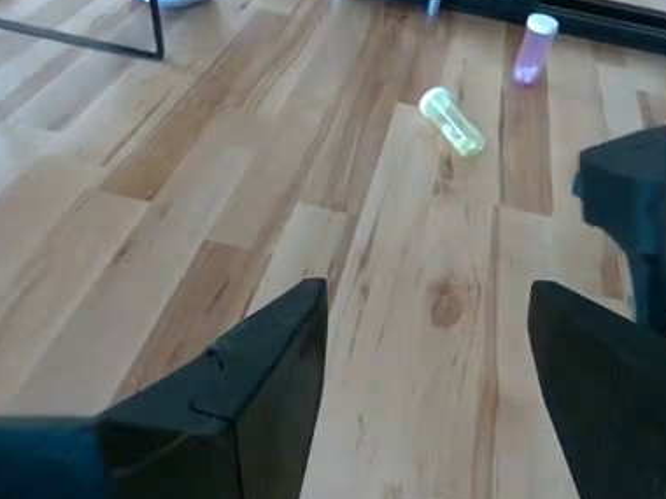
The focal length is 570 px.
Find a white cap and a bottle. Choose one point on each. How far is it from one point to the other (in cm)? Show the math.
White cap: at (542, 21), depth ≈ 50.2 cm
Bottle: at (440, 111), depth ≈ 45.7 cm
Gap in the image plane ≈ 12.9 cm
Depth gap = 50.2 − 45.7 = 4.5 cm
Straight-line distance = √(gap in the image plane² + depth gap²) = √(12.9² + 4.5²) = 13.7 cm
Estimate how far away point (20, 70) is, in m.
0.446
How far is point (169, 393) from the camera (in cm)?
6.3
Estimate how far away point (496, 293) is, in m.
0.348
